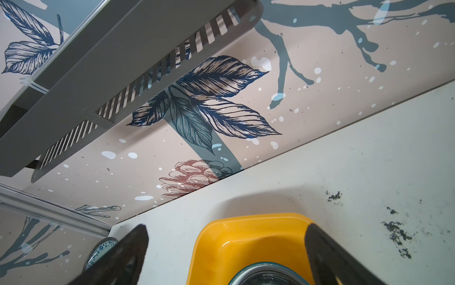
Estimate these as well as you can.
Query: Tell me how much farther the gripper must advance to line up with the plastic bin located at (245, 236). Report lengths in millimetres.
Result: roughly 158 mm
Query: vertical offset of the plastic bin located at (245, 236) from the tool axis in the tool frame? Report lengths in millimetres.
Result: down by 236 mm
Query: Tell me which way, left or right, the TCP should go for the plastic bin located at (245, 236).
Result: right
